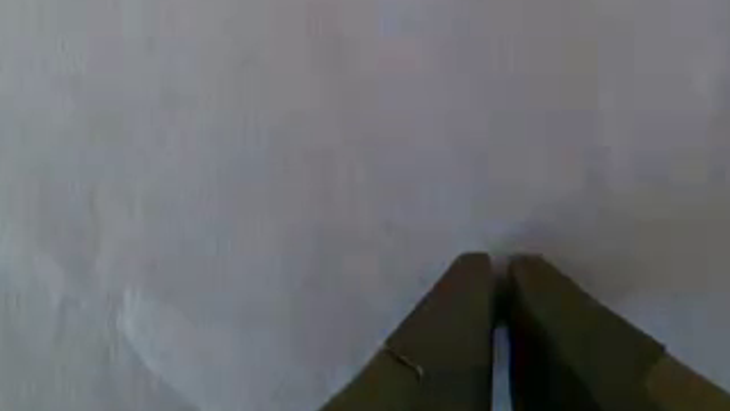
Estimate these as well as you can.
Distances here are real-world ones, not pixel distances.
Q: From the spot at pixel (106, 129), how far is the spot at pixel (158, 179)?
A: Roughly 1.1 centimeters in a straight line.
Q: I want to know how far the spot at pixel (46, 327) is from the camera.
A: It's roughly 11.3 centimeters from the lens.
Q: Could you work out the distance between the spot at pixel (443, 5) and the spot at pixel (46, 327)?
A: Approximately 7.6 centimeters.
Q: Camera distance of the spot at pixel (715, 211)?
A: 10.9 centimeters.
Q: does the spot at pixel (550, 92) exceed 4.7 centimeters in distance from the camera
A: Yes
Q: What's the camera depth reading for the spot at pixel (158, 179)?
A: The camera is 11.1 centimeters from the spot at pixel (158, 179).
